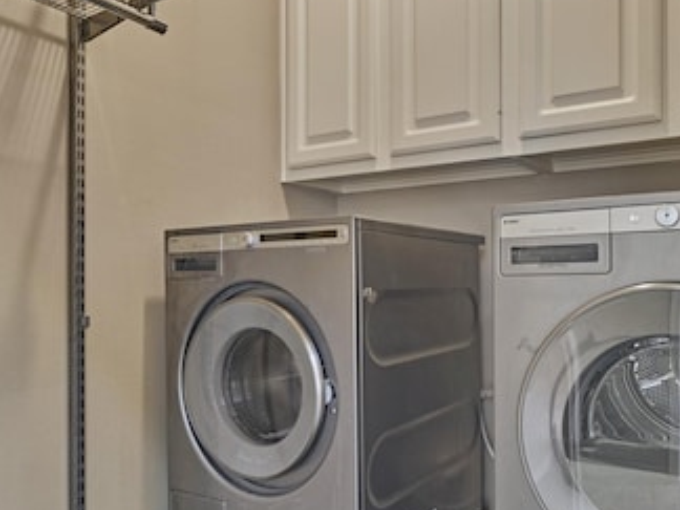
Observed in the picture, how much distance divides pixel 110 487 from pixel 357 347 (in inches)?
31.4

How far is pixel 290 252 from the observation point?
4.45 feet

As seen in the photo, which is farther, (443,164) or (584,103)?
(443,164)

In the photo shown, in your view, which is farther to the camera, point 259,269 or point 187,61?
point 187,61

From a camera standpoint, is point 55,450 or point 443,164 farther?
point 443,164

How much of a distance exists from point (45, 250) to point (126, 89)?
48 centimetres

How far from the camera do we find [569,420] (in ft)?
3.76

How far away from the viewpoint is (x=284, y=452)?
1348 millimetres

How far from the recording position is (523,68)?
1593 mm

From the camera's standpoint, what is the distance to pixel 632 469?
42.0 inches

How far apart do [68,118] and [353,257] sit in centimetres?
80

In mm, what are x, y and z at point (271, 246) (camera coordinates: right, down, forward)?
(-146, -17, 1389)

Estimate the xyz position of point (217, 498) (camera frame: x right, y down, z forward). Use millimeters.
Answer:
(-292, 602, 1489)

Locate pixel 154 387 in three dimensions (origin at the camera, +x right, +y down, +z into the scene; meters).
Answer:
(-0.49, 0.36, 1.69)

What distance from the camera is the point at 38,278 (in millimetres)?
1479

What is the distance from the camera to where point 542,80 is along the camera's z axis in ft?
5.13

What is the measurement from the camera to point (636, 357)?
3.61 feet

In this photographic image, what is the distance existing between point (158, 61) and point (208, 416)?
3.19 ft

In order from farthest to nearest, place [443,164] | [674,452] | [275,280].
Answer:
[443,164], [275,280], [674,452]

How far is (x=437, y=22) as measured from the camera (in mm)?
1751

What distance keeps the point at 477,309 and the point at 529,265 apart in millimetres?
633

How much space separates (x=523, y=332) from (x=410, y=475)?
50 centimetres

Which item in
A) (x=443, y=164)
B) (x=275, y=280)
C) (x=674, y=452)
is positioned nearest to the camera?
(x=674, y=452)
